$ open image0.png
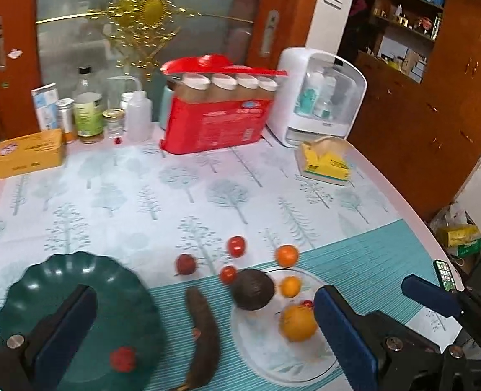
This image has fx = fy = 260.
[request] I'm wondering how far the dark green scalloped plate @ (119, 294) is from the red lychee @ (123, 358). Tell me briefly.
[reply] 0.097 m
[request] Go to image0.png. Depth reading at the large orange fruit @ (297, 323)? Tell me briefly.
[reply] Maybe 0.307 m.
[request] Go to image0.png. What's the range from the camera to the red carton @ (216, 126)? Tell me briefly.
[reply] Somewhere near 0.573 m.
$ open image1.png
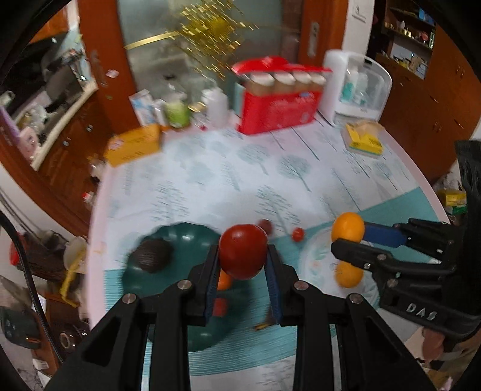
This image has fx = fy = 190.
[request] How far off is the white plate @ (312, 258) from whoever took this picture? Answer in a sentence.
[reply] It's 0.326 m away.
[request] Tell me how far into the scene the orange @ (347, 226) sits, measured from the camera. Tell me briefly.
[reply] 0.151 m, roughly.
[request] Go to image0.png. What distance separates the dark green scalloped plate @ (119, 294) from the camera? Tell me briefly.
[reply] 0.303 m.
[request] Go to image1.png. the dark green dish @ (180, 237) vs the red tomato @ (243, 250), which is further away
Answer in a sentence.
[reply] The dark green dish is the more distant one.
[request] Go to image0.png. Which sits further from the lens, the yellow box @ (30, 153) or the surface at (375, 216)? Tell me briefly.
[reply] Farther: the surface at (375, 216)
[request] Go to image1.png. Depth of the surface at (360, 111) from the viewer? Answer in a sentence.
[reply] It's roughly 0.479 m from the lens.
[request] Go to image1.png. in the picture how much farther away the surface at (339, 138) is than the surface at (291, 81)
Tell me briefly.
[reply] 0.143 m farther.
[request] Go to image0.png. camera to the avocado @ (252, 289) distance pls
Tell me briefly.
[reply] 0.322 m from the camera.
